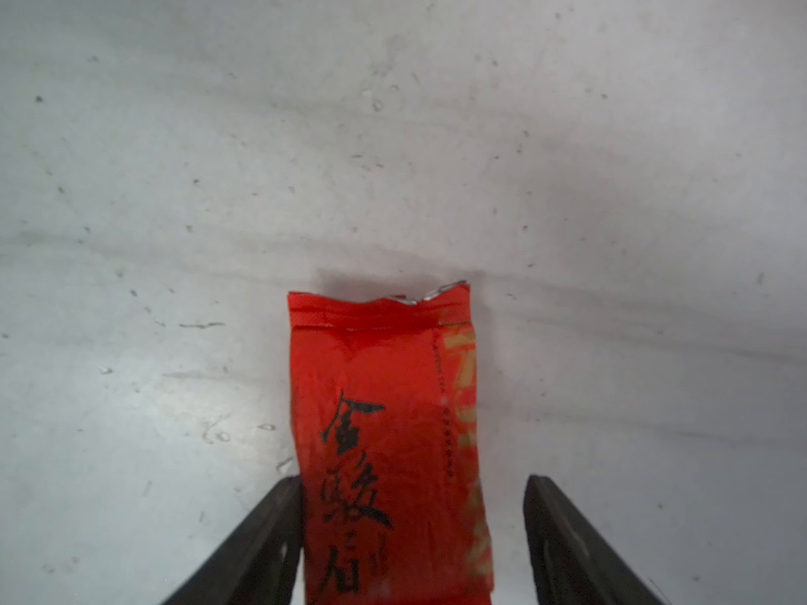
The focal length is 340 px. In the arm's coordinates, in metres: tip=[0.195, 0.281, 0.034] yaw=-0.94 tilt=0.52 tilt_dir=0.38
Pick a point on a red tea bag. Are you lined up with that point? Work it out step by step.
Red tea bag: at (380, 398)
Where the gripper would land: (417, 495)
Gap right in the picture ≈ -0.011 m
Gap up in the picture ≈ 0.027 m
Picture right, in the arm's axes = (cos(yaw), sin(yaw)) = (cos(-0.94), sin(-0.94)) = (0.590, -0.808)
Picture up, in the arm's axes = (-sin(yaw), cos(yaw)) = (0.808, 0.590)
Move = gap right · picture right + gap up · picture up = -0.011 · (0.590, -0.808) + 0.027 · (0.808, 0.590) = (0.015, 0.025) m
Target = tip + move = (0.195, 0.281) + (0.015, 0.025) = (0.210, 0.306) m
Distance to move = √(0.015² + 0.025²) = 0.029 m
Lined up (within 0.02 m)? 0.029 ≥ 0.02, so no
